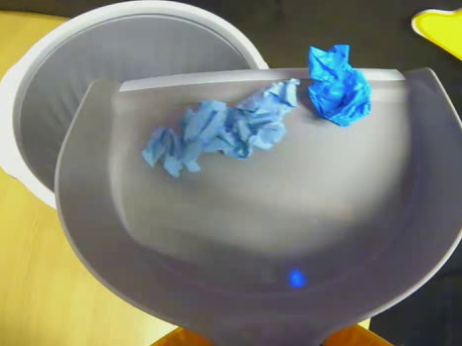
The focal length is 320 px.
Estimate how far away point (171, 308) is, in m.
0.119
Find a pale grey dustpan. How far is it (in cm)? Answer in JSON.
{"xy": [263, 250], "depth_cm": 15.6}
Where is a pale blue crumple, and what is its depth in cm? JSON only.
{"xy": [228, 131], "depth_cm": 17.1}
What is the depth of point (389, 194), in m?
0.161
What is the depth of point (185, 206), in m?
0.164
